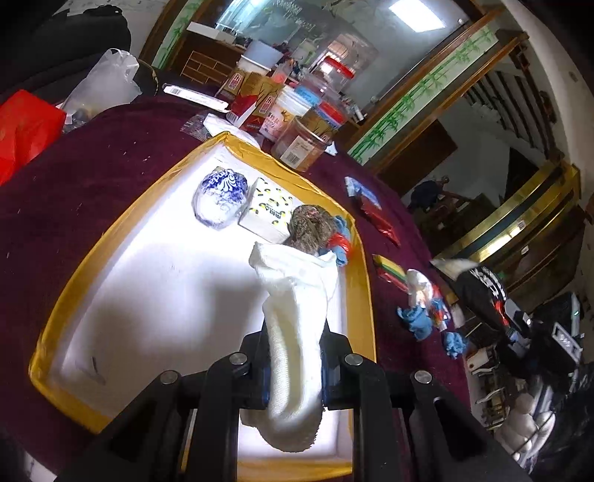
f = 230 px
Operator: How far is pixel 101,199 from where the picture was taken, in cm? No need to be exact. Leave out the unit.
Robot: 15
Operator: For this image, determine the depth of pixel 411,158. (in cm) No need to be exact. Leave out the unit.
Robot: 400
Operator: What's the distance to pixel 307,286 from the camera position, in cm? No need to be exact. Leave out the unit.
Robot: 11
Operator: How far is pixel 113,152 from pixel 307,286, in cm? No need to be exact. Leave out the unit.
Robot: 25
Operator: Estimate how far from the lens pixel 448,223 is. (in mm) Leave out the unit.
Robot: 3119
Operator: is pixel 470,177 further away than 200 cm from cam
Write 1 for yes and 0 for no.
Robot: 1
